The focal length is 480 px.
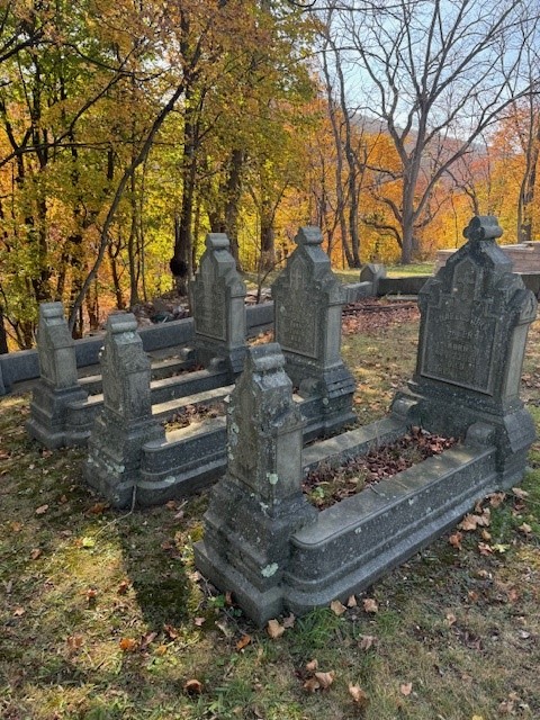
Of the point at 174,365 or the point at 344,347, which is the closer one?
the point at 174,365

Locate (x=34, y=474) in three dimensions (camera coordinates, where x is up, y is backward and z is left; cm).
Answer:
(-139, -589, 288)

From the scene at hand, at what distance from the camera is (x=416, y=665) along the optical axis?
10.8 feet

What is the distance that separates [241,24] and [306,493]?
29.4 ft

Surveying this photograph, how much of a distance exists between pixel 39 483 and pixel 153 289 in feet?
65.6

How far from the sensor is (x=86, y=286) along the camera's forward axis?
10484 millimetres

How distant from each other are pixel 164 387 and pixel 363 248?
116ft

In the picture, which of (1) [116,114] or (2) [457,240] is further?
(2) [457,240]

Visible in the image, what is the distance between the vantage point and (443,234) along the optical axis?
44.6m

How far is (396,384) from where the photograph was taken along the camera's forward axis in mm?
8461

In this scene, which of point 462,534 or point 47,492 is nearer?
point 462,534

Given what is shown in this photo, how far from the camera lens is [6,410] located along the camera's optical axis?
7.71 metres

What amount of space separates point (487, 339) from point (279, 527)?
123 inches

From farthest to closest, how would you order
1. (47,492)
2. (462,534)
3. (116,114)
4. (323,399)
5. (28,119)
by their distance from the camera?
(28,119)
(116,114)
(323,399)
(47,492)
(462,534)

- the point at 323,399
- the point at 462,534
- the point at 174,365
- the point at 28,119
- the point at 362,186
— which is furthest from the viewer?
the point at 362,186

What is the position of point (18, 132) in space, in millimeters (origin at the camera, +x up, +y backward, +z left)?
(6288, -13320, 6940)

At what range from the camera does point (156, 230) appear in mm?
15992

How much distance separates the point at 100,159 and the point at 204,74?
12.4 feet

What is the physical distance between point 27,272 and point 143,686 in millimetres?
11721

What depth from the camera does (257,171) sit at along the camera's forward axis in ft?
46.2

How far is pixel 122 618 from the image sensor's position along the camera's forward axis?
376cm

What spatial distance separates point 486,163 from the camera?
120 ft

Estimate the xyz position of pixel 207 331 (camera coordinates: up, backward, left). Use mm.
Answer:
(494, -8312, 1076)
